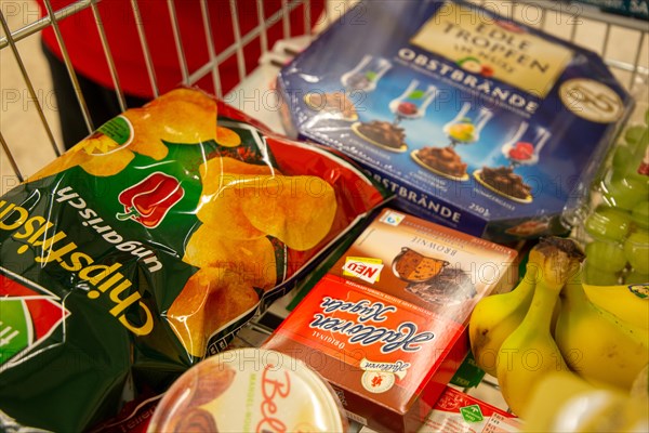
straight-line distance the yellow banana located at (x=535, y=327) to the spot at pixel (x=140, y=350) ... 29.5 centimeters
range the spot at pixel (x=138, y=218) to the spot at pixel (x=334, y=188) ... 17.7 centimeters
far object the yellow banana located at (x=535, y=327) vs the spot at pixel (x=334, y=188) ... The spot at pixel (x=334, y=188)
